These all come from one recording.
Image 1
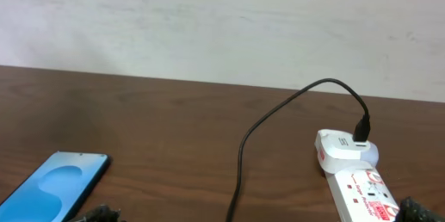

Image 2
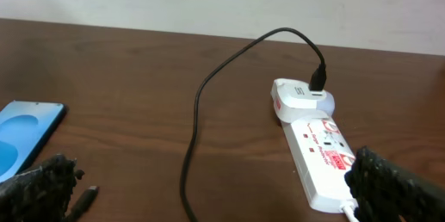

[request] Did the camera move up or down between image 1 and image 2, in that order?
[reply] down
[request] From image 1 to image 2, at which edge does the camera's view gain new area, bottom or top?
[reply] bottom
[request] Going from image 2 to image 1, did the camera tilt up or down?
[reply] up
